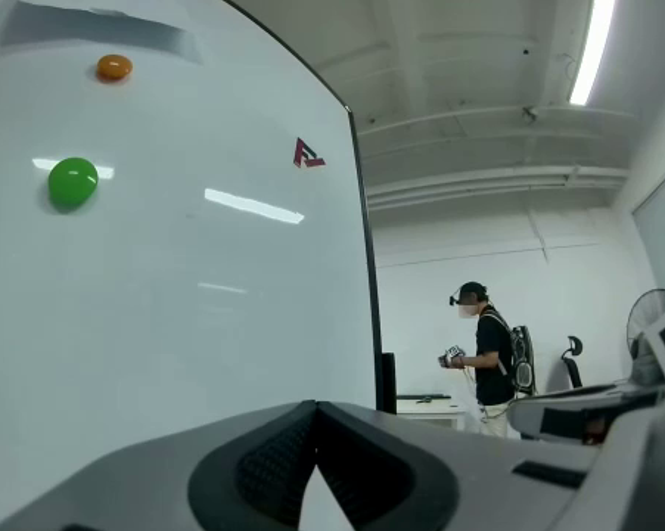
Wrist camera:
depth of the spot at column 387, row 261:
2.63 m
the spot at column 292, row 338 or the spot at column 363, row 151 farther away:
the spot at column 363, row 151
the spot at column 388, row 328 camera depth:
2.32 m
